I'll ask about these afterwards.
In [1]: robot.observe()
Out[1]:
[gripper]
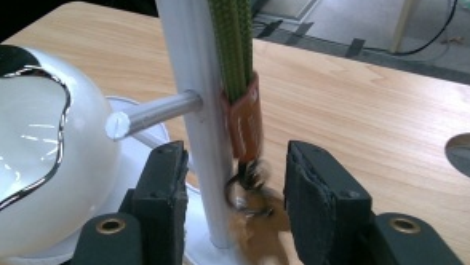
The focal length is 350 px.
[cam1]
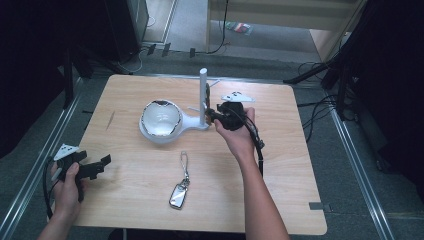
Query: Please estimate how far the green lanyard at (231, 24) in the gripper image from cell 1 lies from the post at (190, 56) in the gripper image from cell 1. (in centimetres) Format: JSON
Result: {"value_cm": 2.7}
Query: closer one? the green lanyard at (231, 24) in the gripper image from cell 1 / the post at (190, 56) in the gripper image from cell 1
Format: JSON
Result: {"value": "green lanyard"}
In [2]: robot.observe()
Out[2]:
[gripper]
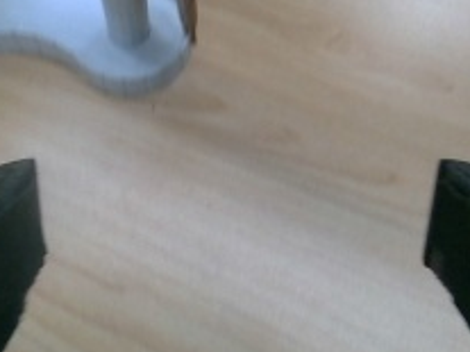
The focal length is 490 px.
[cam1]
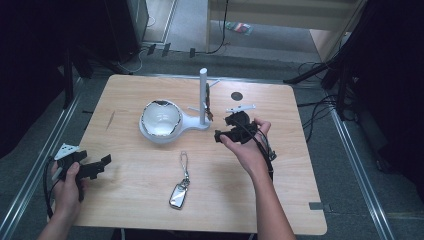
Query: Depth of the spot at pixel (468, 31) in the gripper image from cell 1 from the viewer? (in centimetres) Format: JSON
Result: {"value_cm": 144.5}
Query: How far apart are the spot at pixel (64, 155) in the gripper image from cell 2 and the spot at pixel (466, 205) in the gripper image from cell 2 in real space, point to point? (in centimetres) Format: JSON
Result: {"value_cm": 17.2}
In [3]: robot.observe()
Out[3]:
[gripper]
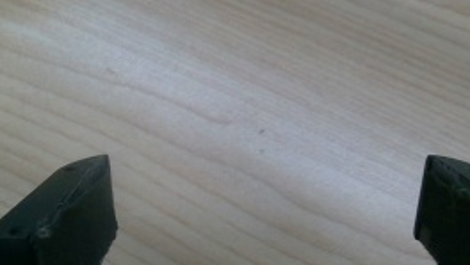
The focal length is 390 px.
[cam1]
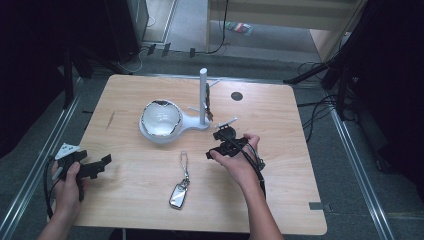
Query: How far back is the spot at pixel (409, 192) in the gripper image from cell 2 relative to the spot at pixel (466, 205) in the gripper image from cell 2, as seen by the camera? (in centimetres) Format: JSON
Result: {"value_cm": 13.7}
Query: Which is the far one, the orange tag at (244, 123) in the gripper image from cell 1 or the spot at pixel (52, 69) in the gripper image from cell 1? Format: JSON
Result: {"value": "spot at pixel (52, 69) in the gripper image from cell 1"}
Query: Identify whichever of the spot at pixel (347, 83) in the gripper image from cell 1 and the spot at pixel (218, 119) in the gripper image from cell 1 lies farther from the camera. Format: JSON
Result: {"value": "spot at pixel (347, 83) in the gripper image from cell 1"}
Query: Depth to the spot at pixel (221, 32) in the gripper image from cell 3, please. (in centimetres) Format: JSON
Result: {"value_cm": 16.1}
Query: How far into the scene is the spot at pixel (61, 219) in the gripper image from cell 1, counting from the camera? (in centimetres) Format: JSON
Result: {"value_cm": 18.4}
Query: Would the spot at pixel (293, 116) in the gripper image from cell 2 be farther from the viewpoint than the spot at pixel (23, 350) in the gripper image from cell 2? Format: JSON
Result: {"value": true}
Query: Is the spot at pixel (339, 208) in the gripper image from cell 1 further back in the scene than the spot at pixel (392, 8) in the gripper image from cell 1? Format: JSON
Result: {"value": false}
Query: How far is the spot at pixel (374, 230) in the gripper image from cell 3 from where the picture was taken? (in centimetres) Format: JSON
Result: {"value_cm": 15.0}
